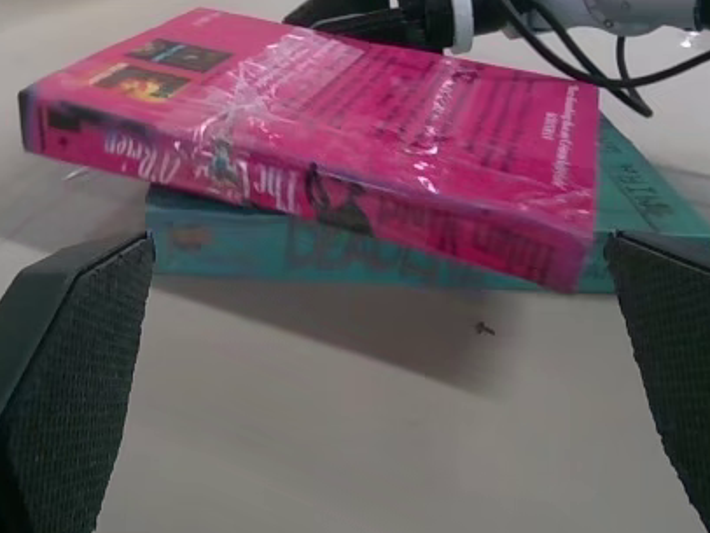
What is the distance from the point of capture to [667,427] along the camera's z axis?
0.305ft

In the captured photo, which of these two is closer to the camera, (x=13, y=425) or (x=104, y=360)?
(x=13, y=425)

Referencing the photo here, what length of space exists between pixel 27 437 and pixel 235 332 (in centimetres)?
19.2

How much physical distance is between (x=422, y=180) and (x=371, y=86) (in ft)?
0.290

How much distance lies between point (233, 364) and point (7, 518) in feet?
0.591

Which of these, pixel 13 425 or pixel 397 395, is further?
pixel 397 395

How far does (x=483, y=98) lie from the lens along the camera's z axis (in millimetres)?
308

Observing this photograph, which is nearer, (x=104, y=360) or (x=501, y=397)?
(x=104, y=360)

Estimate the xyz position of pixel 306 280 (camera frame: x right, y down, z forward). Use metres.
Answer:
(-0.020, 0.005, 0.285)

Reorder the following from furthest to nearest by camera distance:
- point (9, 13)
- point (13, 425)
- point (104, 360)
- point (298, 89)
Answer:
point (9, 13) > point (298, 89) > point (104, 360) > point (13, 425)

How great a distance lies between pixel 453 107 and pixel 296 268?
0.097 metres

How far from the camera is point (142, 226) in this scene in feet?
0.999

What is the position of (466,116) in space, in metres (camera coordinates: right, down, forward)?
(0.047, -0.064, 0.291)

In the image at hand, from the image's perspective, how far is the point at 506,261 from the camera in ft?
0.752

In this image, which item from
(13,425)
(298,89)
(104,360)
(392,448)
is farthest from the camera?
(298,89)

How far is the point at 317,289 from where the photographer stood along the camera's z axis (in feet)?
0.922

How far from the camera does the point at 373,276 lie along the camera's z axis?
0.287 m

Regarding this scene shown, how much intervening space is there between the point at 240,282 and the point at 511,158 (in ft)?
0.382

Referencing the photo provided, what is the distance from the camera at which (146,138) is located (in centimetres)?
24.5

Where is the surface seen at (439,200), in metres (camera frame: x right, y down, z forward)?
(0.028, -0.022, 0.228)

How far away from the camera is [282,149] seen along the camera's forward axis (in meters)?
0.241

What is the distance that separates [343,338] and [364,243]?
41 millimetres

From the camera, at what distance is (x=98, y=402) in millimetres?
80
